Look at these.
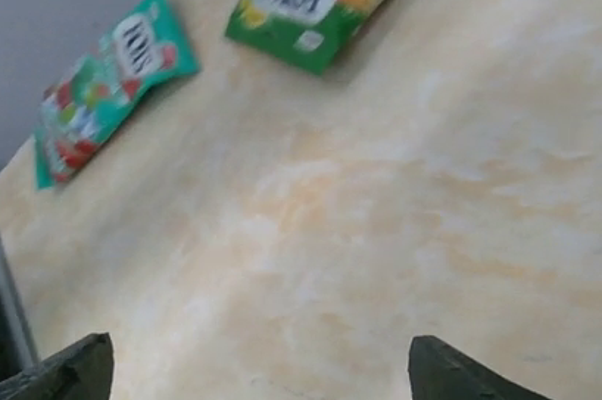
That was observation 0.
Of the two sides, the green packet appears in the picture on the left.
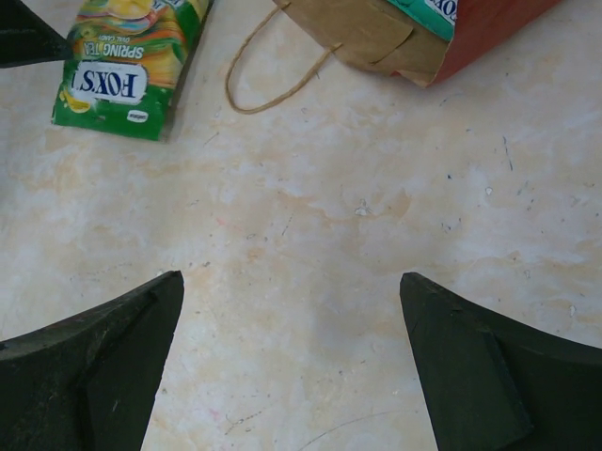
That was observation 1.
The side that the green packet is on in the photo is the left.
